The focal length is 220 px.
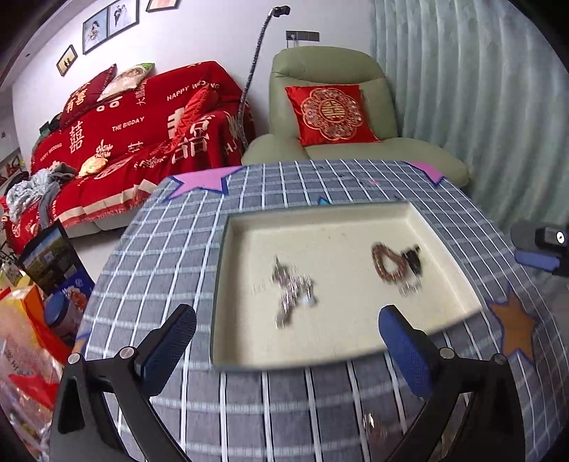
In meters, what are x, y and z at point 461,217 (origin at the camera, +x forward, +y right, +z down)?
(0.346, 0.360, -0.054)

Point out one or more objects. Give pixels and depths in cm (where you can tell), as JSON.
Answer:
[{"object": "dark hair clip", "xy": [412, 257], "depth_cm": 25.0}, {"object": "red-covered sofa", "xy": [142, 124], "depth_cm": 113.8}, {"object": "brown bead bracelet", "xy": [386, 263]}, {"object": "grey checked cloth", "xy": [178, 248], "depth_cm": 30.3}, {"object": "cream tray", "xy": [245, 341], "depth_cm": 19.8}, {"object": "green armchair", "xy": [320, 70], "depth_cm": 97.1}]

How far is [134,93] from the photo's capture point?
101.3 centimetres

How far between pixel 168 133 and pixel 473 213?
1.625m

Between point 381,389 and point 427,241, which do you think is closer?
point 381,389

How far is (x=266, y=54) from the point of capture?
45.54 inches

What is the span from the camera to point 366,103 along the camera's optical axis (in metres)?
1.002

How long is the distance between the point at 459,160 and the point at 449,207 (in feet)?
2.093

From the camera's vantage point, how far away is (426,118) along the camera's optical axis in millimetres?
915

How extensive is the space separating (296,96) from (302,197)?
871 millimetres

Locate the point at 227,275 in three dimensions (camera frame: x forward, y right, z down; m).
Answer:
(0.249, -0.069, 0.038)

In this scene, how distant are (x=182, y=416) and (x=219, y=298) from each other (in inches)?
5.08

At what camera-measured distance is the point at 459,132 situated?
711 millimetres

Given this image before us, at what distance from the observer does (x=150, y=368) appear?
6.0 centimetres

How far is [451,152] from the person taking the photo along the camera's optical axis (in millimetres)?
822

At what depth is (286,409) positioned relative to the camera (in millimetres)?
149

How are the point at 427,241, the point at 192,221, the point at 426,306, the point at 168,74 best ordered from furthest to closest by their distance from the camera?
the point at 168,74
the point at 192,221
the point at 427,241
the point at 426,306

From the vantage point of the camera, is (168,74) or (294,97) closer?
(294,97)
